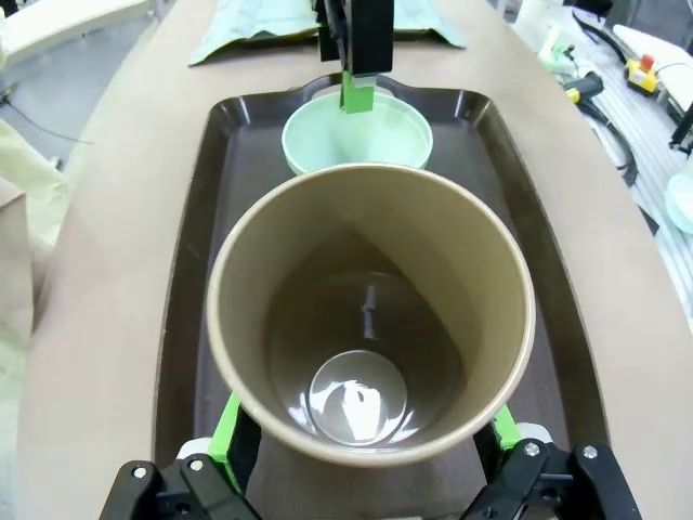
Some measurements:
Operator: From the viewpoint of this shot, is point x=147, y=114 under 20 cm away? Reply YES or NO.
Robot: NO
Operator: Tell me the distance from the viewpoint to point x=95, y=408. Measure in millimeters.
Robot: roughly 229 mm
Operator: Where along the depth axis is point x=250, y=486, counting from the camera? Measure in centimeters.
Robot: roughly 20.7 cm
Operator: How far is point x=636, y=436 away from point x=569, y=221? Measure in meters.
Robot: roughly 0.197 m
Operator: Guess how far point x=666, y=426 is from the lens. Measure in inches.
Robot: roughly 8.6 in
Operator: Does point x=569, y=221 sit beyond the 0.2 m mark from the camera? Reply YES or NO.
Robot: YES
